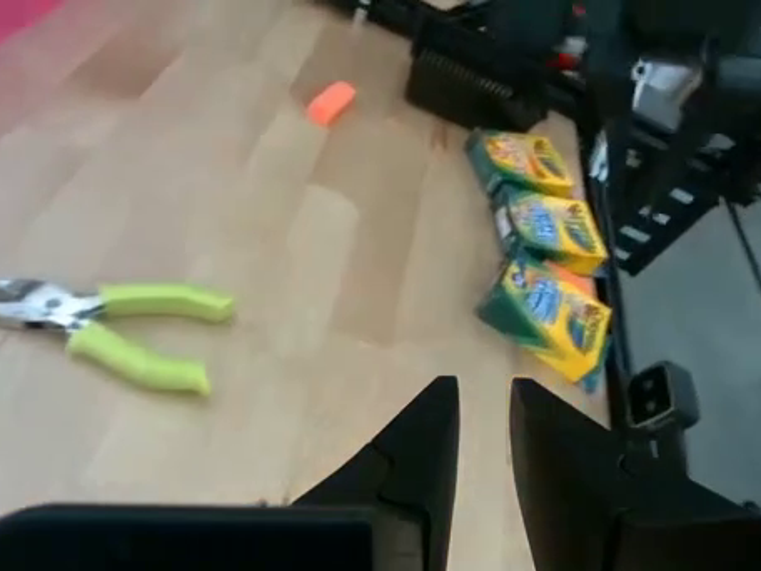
Question: If the left and right halves of the photo were swapped, would the Crayola crayon box seen at (538, 308) end up in the right half?
Answer: no

Question: Looking at a transparency of this image from its reverse side, is the pliers seen at (19, 303) to the left or right?
Answer: right

Question: Which side of the photo is the Crayola crayon box seen at (538, 308) not on, left or right?
Answer: left

